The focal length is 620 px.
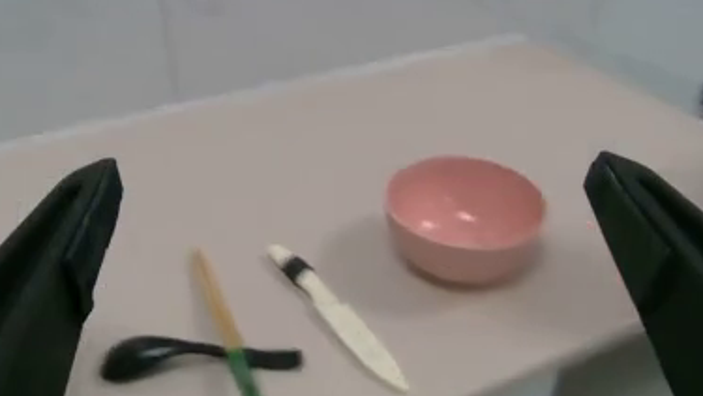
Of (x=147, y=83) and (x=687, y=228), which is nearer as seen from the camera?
(x=687, y=228)

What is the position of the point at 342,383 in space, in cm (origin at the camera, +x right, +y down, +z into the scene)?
(-0.8, 14.9, 49.2)

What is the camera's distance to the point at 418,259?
564 millimetres

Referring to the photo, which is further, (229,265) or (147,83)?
(147,83)

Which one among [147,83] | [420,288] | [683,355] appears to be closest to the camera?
[683,355]

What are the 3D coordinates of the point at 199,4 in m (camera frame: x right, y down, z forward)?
(-0.206, -0.262, 0.828)

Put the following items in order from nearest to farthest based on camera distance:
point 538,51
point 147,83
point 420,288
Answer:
1. point 420,288
2. point 147,83
3. point 538,51

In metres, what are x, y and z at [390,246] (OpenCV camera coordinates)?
(0.040, 0.050, 0.637)

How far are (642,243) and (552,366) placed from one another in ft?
1.441

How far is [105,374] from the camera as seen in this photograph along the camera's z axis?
0.484 meters

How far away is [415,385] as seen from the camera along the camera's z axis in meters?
0.491

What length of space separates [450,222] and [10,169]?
555mm

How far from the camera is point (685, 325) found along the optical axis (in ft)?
0.325

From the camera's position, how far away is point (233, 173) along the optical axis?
0.752 m

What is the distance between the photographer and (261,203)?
0.701 meters

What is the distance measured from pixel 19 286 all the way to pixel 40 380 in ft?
0.050

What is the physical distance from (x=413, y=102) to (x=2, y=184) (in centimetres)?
56.8

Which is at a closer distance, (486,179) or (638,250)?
(638,250)

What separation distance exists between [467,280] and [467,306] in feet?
0.078

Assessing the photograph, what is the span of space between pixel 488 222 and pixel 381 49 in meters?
0.481

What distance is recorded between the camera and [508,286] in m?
0.590

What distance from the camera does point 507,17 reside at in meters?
1.120

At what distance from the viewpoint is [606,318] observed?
555mm
